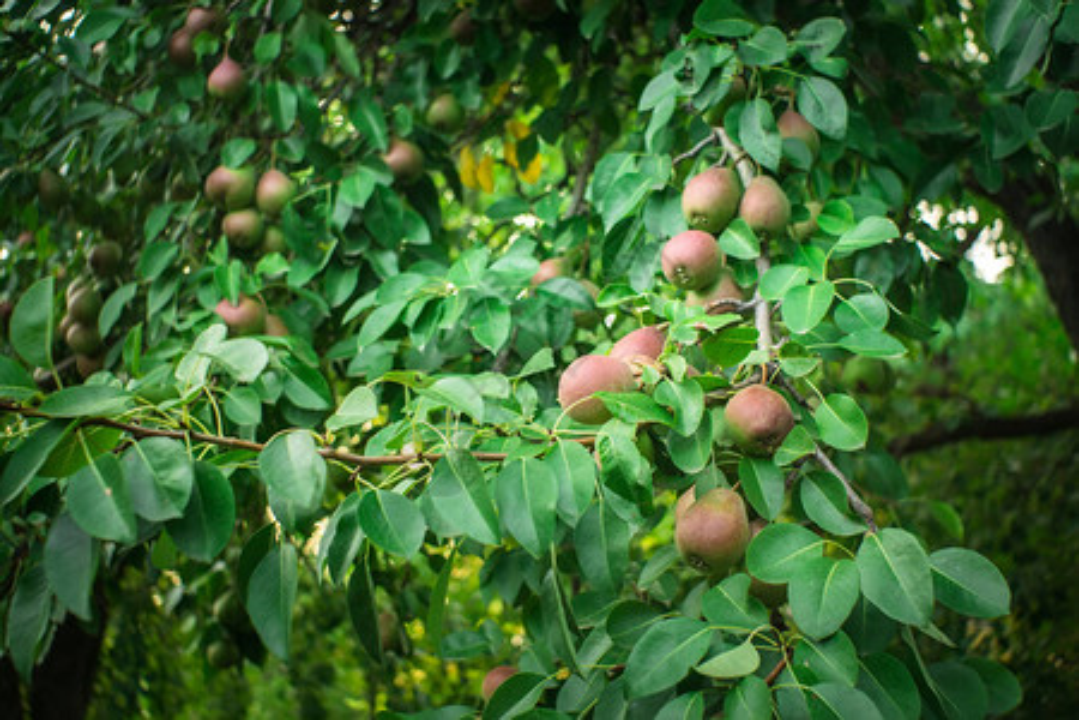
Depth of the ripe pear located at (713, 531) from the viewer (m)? 1.039
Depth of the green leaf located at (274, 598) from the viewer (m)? 0.968
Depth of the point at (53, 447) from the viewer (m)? 0.892
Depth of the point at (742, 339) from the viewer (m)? 1.041
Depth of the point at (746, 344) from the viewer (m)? 1.044
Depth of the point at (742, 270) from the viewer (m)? 1.266
